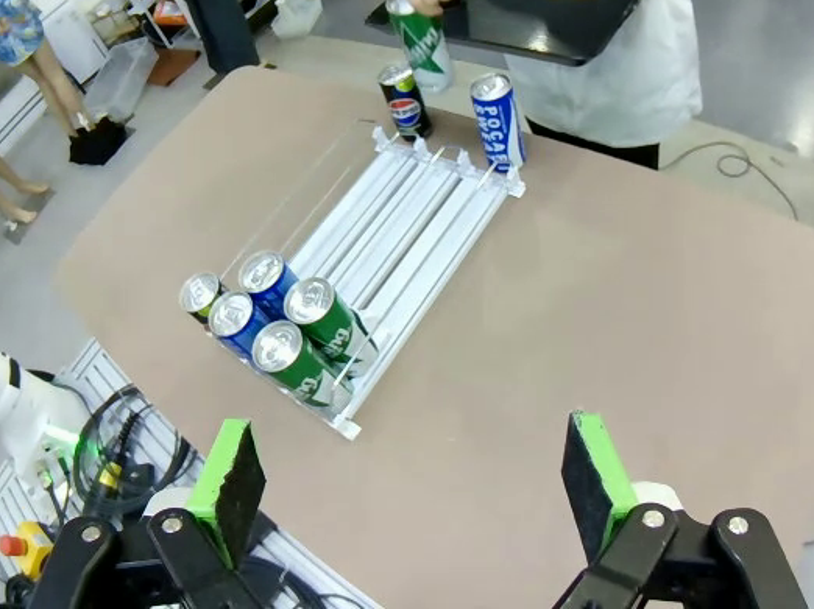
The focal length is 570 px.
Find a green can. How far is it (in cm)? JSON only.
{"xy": [315, 306], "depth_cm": 51.9}
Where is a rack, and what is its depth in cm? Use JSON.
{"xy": [401, 211], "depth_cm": 74.3}
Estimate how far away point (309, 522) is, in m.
0.54
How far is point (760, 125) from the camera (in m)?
1.75
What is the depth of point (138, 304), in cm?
79.3
